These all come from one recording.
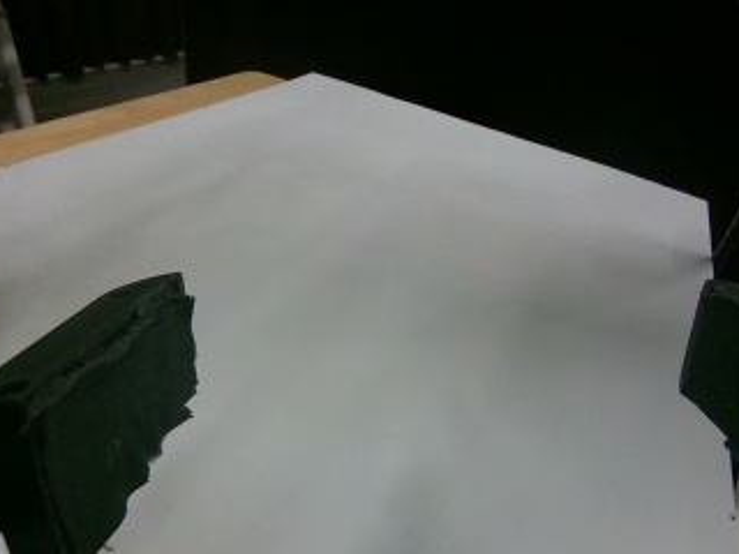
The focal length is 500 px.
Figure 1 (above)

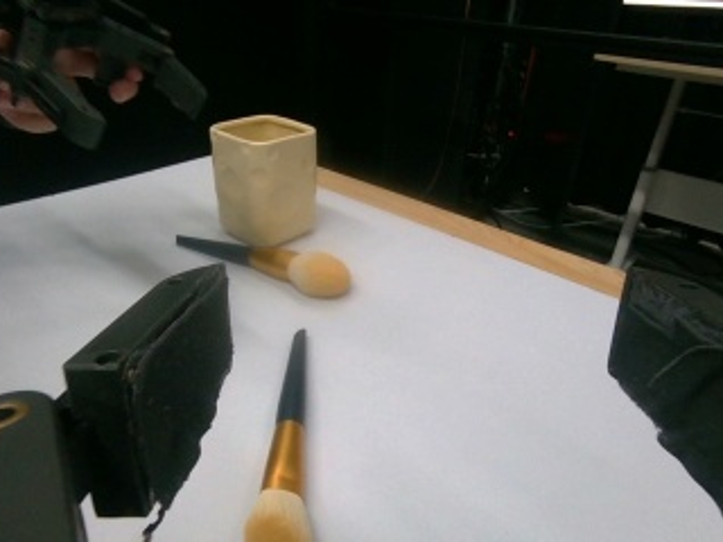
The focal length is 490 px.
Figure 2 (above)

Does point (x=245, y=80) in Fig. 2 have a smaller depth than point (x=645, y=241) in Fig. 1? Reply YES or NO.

NO

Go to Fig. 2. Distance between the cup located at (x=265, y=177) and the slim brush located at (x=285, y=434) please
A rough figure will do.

10 inches

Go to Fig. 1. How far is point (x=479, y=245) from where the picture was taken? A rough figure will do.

15 inches

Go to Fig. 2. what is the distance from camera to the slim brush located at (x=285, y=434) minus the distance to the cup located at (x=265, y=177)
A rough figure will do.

-7 inches

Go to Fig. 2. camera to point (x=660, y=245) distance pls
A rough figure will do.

76 inches

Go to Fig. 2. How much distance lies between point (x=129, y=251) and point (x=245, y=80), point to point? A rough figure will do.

42 inches

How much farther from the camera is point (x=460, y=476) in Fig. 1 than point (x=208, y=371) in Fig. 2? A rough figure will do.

5 inches

